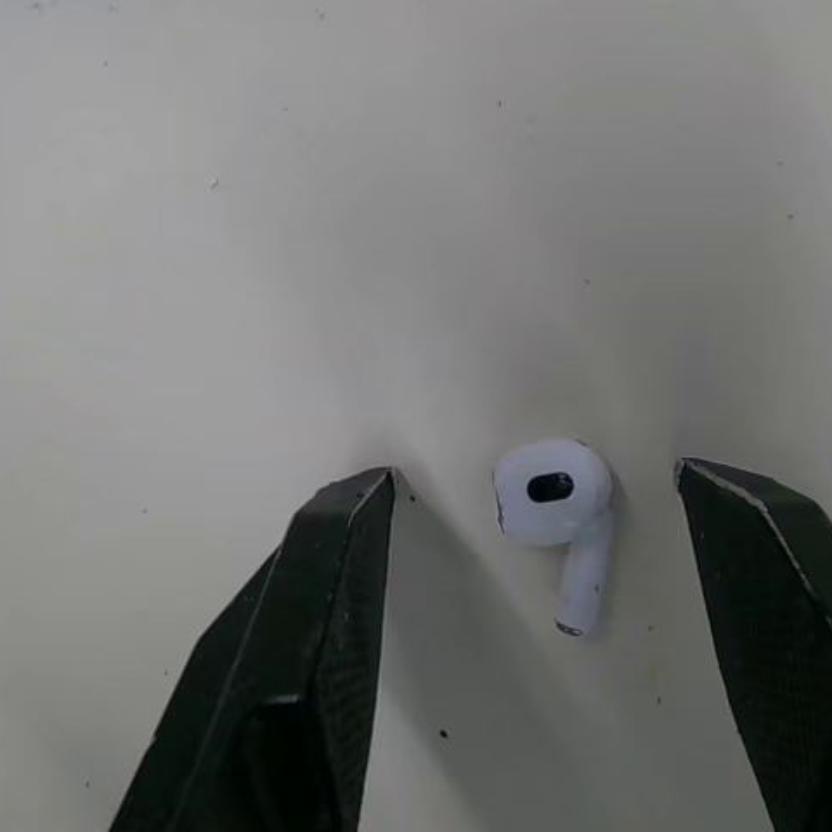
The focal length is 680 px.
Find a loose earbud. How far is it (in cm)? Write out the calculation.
Location: (550, 494)
Edge pixels: (516, 539), (611, 535)
Apparent size = sqrt((611 - 516)^2 + (539 - 535)^2) = 95 px
Actual size ≈ 1.4 cm
Distance from the camera = focal length * actual size / apparent size = 680 * 1.4 / 95 = 10.0 cm
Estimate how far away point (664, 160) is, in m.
0.097
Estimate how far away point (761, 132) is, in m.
0.096
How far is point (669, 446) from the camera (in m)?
0.103
